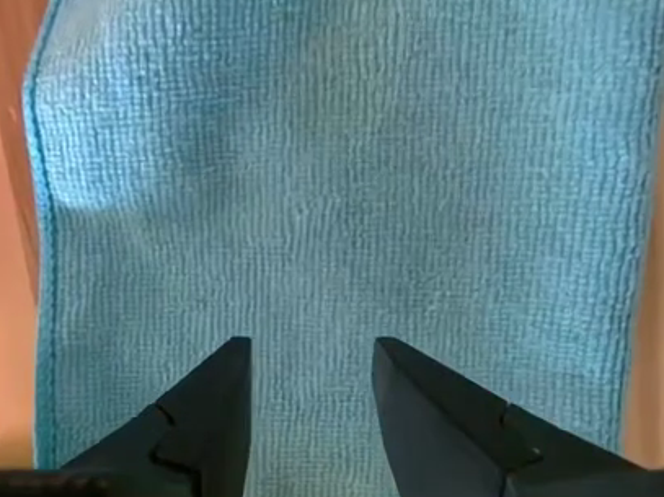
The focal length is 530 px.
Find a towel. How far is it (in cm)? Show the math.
Location: (351, 204)
Opposite edges: (39, 255), (641, 255)
Size in pixels = 641 − 39 = 602 px
Actual size ≈ 15.3 cm
Distance from the camera = focal length × actual size / size in pixels = 530 × 15.3 / 602 = 13.5 cm
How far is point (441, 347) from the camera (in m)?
0.136
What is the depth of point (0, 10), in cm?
13.7
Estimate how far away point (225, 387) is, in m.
0.080
